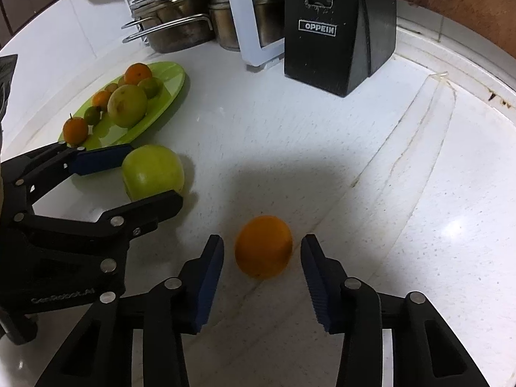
Looking through the camera, the small orange is about 4.5 inches away.
The small orange has a width of 1.2 inches.
